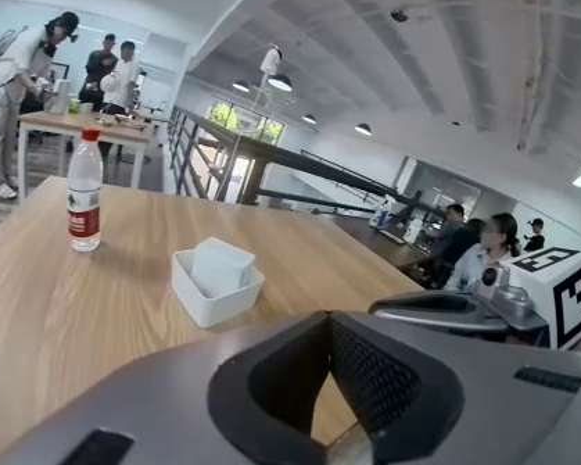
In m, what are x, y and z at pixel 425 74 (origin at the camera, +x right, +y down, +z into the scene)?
(2.490, -3.056, 2.816)

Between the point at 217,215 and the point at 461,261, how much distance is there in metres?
1.37

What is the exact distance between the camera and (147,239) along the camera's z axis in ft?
1.53

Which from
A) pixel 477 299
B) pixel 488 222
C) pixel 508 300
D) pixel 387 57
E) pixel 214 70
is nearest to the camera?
pixel 508 300

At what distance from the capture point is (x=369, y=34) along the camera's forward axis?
7.990ft

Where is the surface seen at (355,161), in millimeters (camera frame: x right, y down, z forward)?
(1829, -2027, 5544)

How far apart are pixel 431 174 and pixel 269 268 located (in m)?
5.78

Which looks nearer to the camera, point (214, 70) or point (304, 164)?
point (304, 164)

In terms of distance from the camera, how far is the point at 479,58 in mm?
1704

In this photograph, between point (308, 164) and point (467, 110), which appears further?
point (467, 110)

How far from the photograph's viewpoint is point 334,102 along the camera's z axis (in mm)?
5405

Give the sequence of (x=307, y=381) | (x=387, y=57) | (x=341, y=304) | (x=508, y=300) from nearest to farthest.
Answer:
(x=307, y=381) → (x=508, y=300) → (x=341, y=304) → (x=387, y=57)

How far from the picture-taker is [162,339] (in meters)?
0.28

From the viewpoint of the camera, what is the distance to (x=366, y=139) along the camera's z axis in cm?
531.4

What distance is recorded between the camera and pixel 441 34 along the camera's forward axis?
1.71 m

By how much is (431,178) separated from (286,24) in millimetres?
5021

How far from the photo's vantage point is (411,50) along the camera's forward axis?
7.877 ft

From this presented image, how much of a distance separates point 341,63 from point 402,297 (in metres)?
5.07

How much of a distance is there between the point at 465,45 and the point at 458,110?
215.6 centimetres

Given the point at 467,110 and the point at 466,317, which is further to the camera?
the point at 467,110

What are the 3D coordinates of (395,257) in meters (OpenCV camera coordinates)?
(0.543, 0.141, 1.002)

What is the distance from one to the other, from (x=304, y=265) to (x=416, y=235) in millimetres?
1057

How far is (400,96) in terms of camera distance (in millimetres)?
4028
